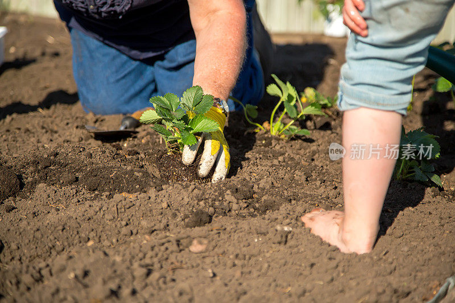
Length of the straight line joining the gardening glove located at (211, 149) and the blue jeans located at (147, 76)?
about 1.7 feet

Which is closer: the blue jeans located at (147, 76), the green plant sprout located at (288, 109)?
the green plant sprout

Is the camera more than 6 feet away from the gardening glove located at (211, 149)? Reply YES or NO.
NO

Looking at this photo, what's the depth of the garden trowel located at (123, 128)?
about 4.2 feet

